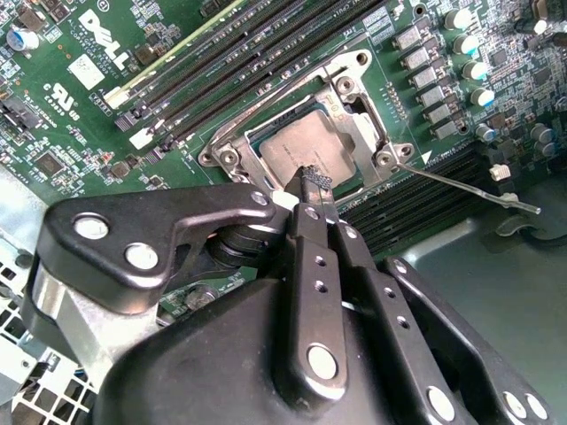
**Question:** What's the depth of the cpu cover at (365, 134) in this frame?
**Answer:** 17.4 cm

**Question:** distance camera the surface at (218, 73)
**Answer:** 16.7 cm

**Question:** how far between the surface at (269, 303) and the surface at (218, 73)
**Answer:** 12.5 cm

**Question:** The surface at (468, 302): how much farther than the surface at (269, 303)?
**Answer:** 10.1 cm

